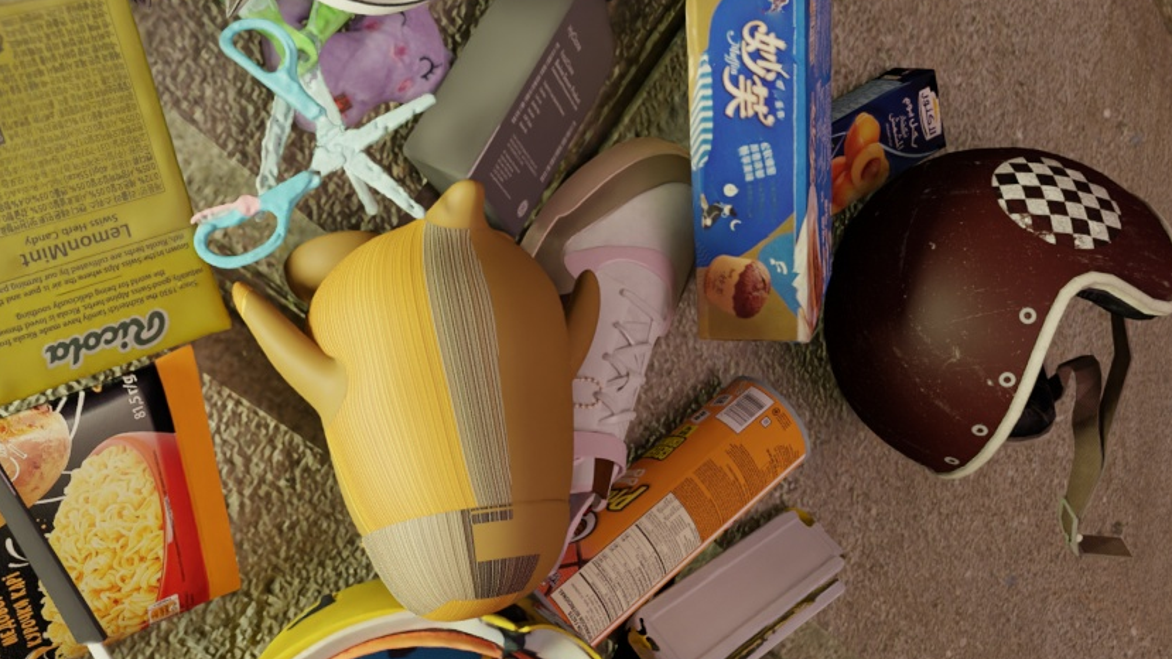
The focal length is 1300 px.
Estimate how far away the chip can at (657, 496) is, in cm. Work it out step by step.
Opposite edges: (549, 613), (786, 401)
Physical size across the view ≈ 20.9 cm
Apparent size = √((786 - 549)² + (613 - 401)²) = 318 px
Depth = focal length · physical size / apparent size = 1300 · 20.9 / 318 = 85.4 cm
